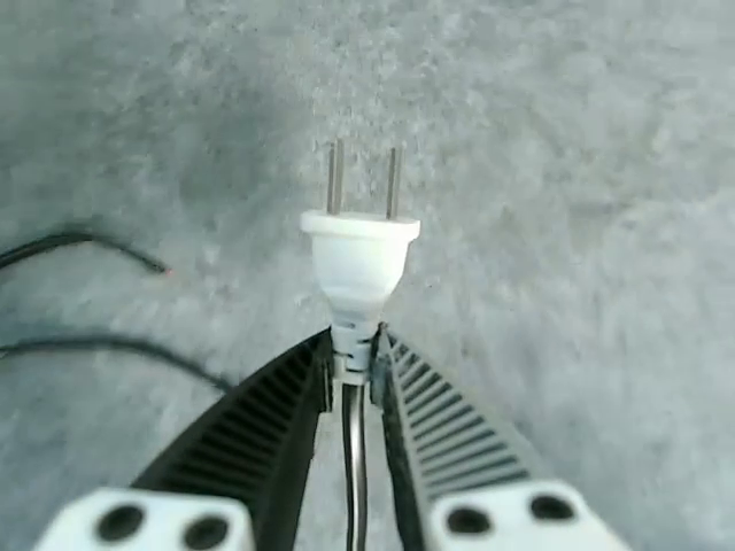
Is pixel (510, 524) or pixel (412, 431) the nearer one?
pixel (510, 524)
Is pixel (26, 390) or pixel (570, 511) the nearer one?
pixel (570, 511)
Is pixel (210, 525) or pixel (116, 466) the nearer one?
pixel (210, 525)
Distance of pixel (492, 429) from camera < 60 millimeters? Return a boolean.
false
Estimate, in the real 3D scene, the distance from pixel (26, 390) to pixel (570, 511). Measure in millimetres. Digits only.
240
How far is pixel (492, 429) to pixel (510, 524)? Measure in millimetres. Digits only.
23
